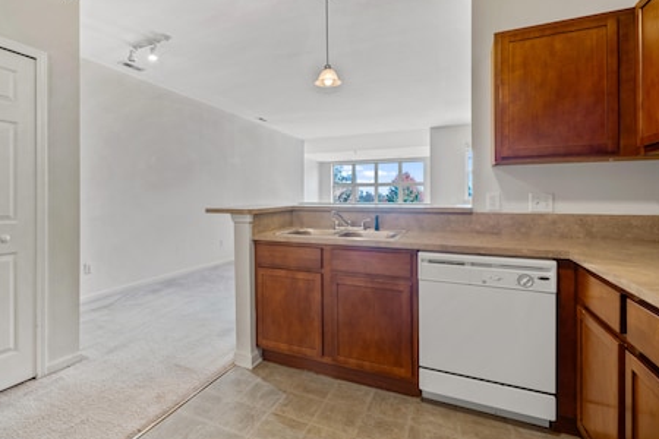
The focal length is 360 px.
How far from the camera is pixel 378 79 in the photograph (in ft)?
15.5

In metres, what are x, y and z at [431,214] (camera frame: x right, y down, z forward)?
(0.67, -0.04, 2.61)

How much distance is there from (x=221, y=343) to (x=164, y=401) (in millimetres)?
816

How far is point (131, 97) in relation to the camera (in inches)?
161

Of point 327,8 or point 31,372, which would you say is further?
point 327,8

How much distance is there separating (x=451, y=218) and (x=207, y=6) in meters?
2.44

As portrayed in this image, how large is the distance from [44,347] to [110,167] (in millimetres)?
2360

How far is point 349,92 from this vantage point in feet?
17.2

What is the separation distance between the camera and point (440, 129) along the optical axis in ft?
25.9

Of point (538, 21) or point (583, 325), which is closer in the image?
point (583, 325)

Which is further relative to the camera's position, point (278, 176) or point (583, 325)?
point (278, 176)

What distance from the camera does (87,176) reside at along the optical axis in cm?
359

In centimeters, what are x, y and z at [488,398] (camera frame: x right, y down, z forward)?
(79, 91, 200)

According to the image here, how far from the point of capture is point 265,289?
2.41 m

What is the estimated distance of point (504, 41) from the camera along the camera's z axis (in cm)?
218

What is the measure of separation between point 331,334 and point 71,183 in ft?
6.60

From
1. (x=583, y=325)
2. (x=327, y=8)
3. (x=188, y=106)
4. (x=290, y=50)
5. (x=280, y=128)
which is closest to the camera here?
(x=583, y=325)

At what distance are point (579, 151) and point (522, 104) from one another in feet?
1.22

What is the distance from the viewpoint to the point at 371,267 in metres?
2.16

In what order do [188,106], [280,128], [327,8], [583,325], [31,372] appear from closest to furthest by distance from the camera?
[583,325] → [31,372] → [327,8] → [188,106] → [280,128]

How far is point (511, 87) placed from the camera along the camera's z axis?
216 cm

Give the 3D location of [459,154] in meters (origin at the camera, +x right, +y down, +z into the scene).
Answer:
(2.59, -1.36, 7.90)

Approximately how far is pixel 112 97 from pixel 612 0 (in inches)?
173
